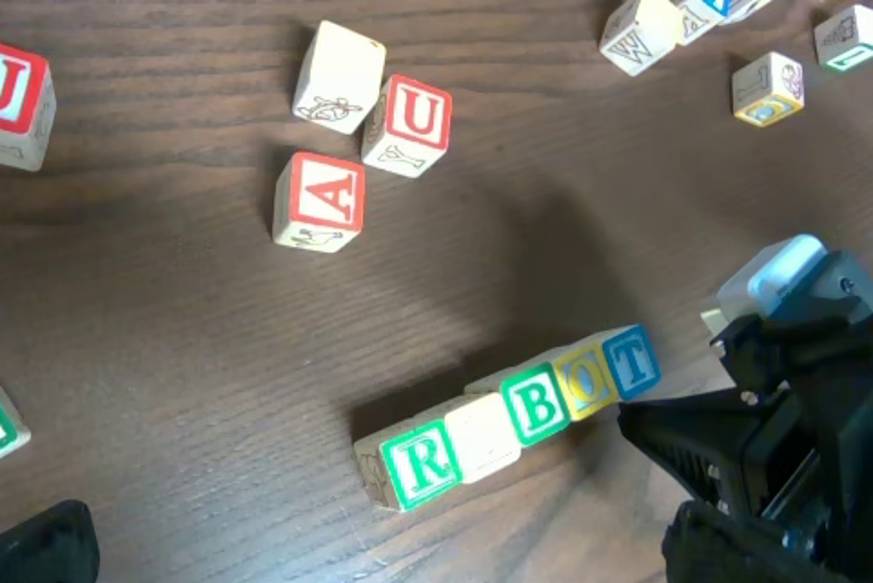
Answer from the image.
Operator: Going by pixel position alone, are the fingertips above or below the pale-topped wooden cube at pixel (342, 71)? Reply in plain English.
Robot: In the photo, the fingertips are below the pale-topped wooden cube at pixel (342, 71).
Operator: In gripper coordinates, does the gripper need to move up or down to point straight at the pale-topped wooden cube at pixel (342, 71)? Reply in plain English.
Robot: In the gripper's own frame, pointing straight at the pale-topped wooden cube at pixel (342, 71) requires the gripper to move up.
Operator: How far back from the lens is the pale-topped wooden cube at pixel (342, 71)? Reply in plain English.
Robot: As far as I can tell, the pale-topped wooden cube at pixel (342, 71) is 24.5 centimeters from the camera.
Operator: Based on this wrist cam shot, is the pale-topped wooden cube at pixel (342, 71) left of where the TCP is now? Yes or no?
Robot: Yes.
